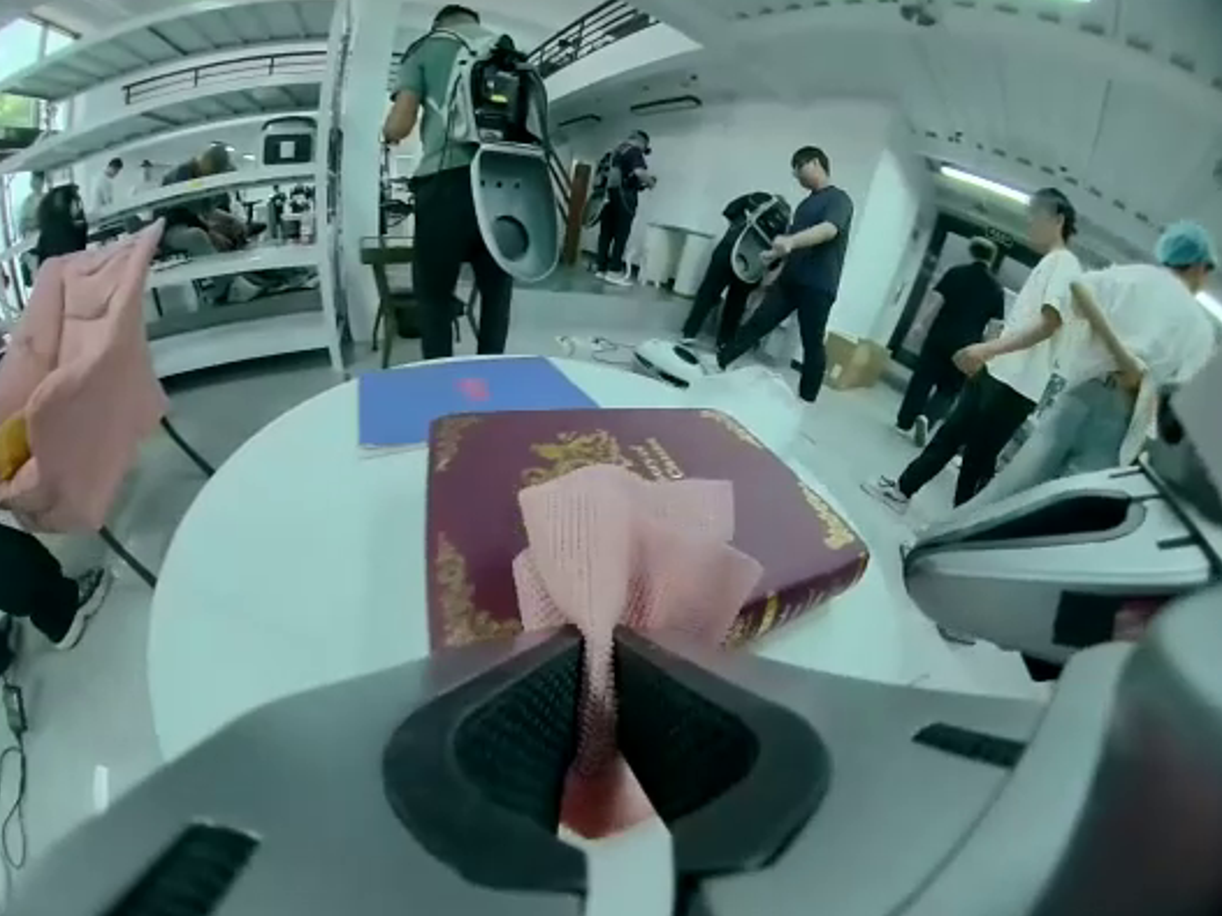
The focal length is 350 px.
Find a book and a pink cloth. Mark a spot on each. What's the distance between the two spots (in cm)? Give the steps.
Book: pixel (397, 400), depth ~ 28.6 cm
Pink cloth: pixel (636, 553), depth ~ 10.7 cm
Offset across the image ~ 20.2 cm
Depth offset = 28.6 - 10.7 = 17.9 cm
Straight-line distance = sqrt(offset across the image**2 + depth offset**2) = sqrt(20.2**2 + 17.9**2) = 27.0 cm
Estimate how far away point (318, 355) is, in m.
1.674
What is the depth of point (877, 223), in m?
2.476
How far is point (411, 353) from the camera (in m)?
1.894
